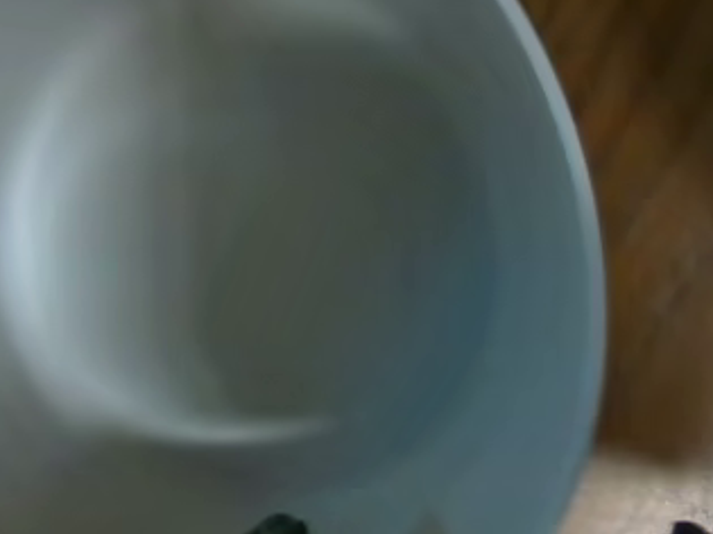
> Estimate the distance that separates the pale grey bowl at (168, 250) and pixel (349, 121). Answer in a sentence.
It's about 3.9 cm.
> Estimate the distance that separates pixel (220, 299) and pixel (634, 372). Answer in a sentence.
It's about 7.3 cm.
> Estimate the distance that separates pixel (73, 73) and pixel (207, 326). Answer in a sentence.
It's about 4.8 cm.
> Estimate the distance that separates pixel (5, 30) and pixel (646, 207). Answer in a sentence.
It's about 10.8 cm.
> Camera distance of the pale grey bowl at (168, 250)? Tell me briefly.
Roughly 13.6 cm.
